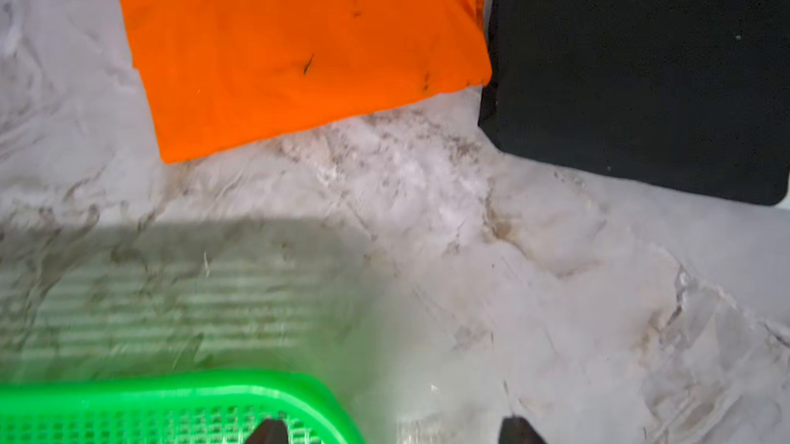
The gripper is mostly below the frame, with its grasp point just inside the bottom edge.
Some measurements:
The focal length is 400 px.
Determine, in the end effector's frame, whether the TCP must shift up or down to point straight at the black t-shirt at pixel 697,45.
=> up
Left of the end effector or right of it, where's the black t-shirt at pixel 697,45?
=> right
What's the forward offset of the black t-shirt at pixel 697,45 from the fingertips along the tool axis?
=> 0.225m
